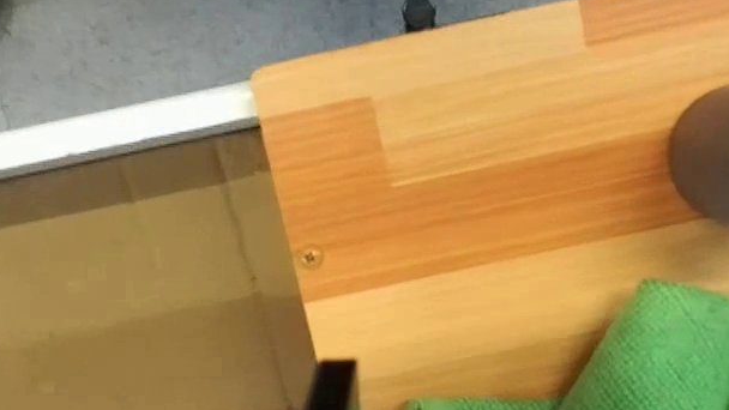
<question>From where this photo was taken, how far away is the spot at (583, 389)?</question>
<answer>0.28 metres.</answer>
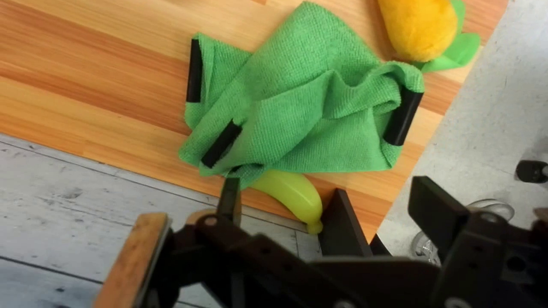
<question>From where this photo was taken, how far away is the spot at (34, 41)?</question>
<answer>0.26 metres.</answer>
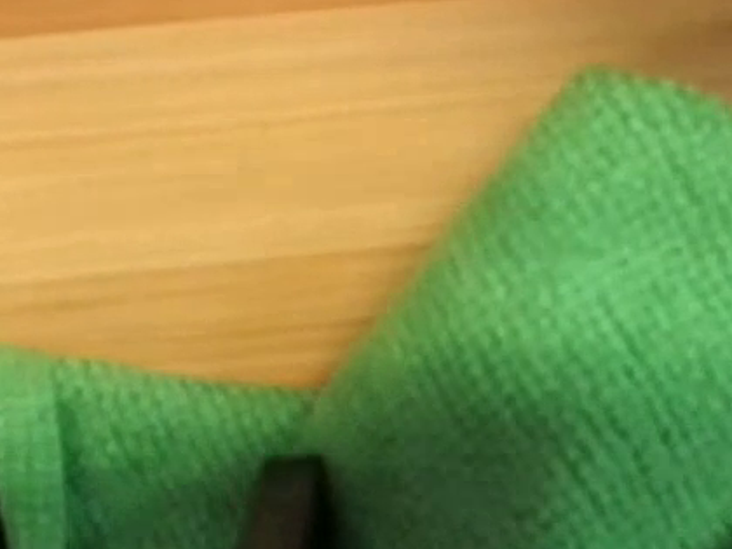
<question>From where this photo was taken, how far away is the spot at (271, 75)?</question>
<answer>0.18 metres.</answer>
